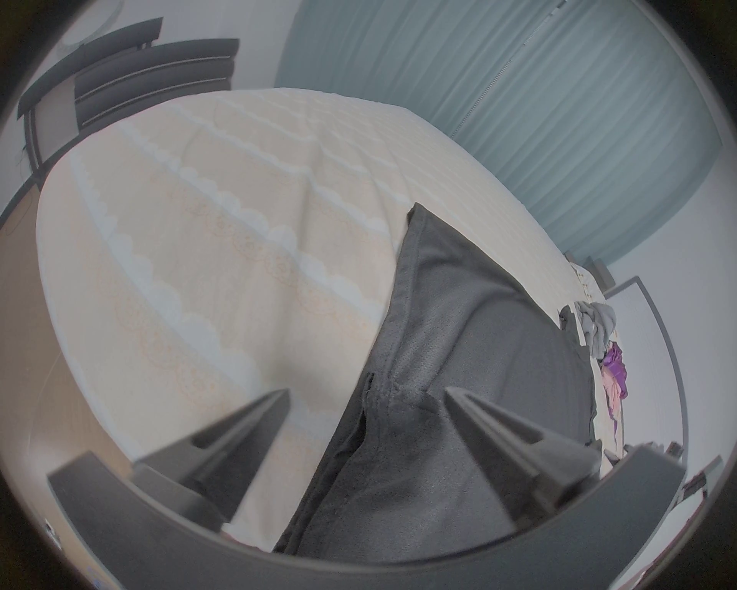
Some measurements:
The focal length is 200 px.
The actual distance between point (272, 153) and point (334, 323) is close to 194 millimeters.
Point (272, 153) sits 171 millimeters from the camera.
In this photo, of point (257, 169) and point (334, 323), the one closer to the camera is point (334, 323).
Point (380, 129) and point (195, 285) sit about 485 millimeters from each other.
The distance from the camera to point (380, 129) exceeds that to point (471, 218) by 59 millimeters.
